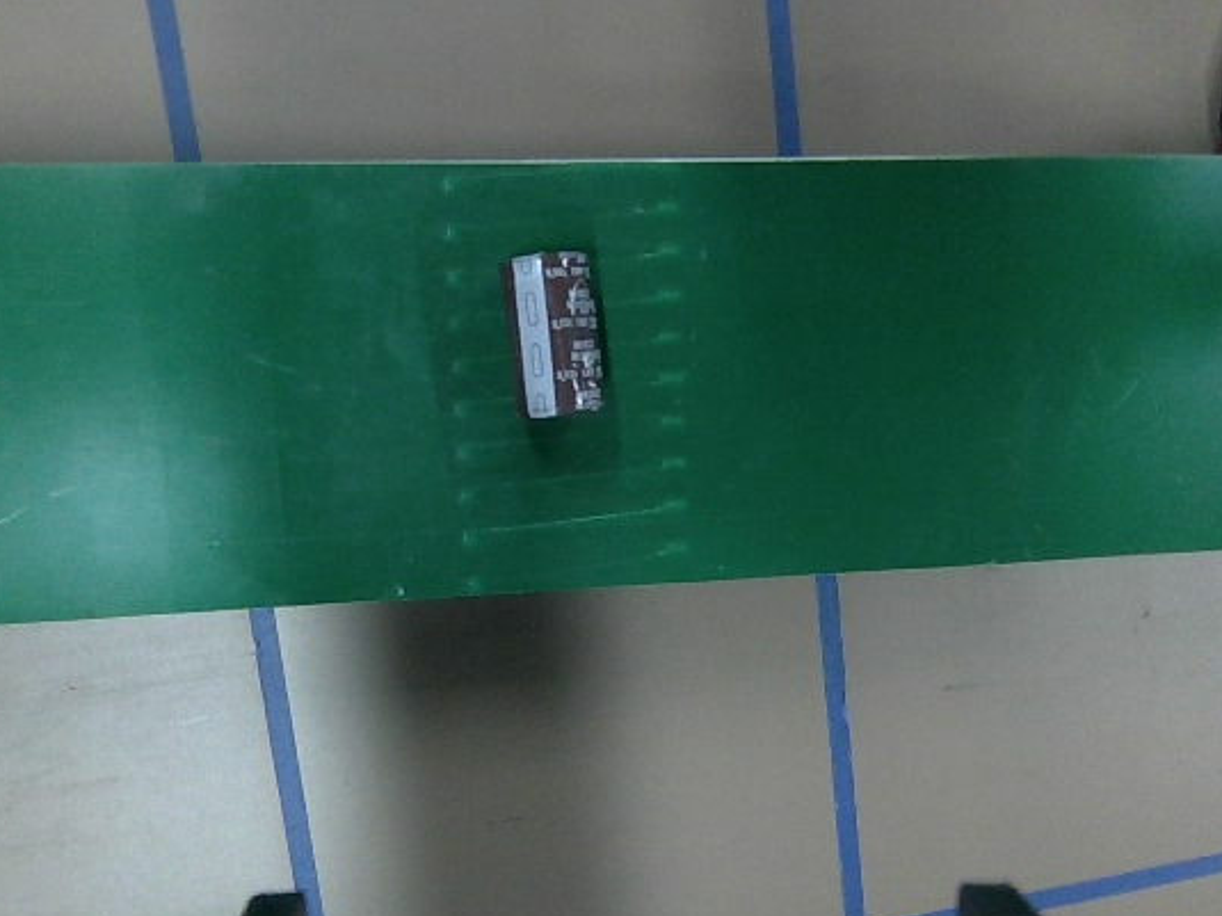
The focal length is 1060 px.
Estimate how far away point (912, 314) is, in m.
0.385
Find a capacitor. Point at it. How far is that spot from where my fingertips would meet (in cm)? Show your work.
Where the fingertips would meet: pixel (622, 910), depth: about 16.0 cm
Capacitor: pixel (556, 336), depth: about 35.8 cm
Forward = object depth - fingertip depth = 35.8 - 16.0 = 19.8 cm
Right of the fingertips: about -0.8 cm
Down from the fingertips: about -12.2 cm
Straight-line distance = sqrt(forward^2 + right^2 + down^2) = sqrt(19.8^2 + (-0.8)^2 + (-12.2)^2) = 23.3 cm
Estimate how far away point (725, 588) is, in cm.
46.2
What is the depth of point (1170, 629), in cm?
49.4
